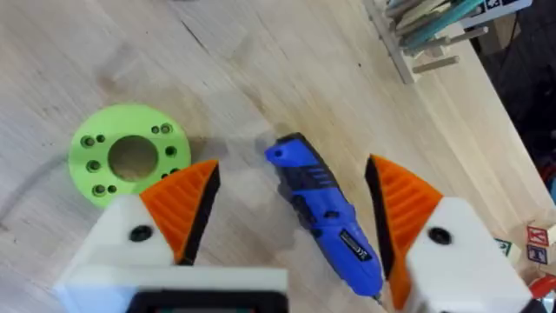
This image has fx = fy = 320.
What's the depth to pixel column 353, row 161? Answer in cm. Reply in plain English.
The range from the camera to pixel column 353, row 161 is 37.4 cm.

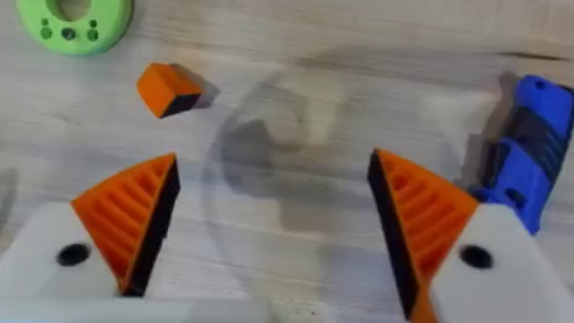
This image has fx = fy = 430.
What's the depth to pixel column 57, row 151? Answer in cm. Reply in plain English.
The range from the camera to pixel column 57, row 151 is 36.4 cm.

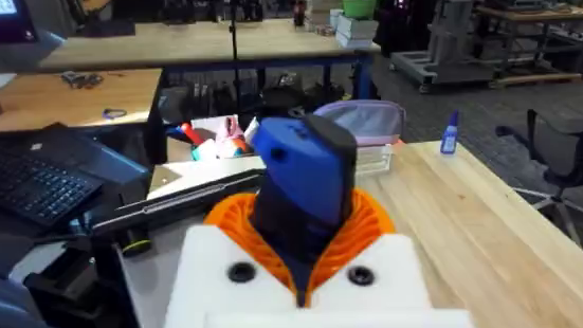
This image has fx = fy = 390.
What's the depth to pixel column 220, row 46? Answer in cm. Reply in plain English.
The range from the camera to pixel column 220, row 46 is 233.5 cm.

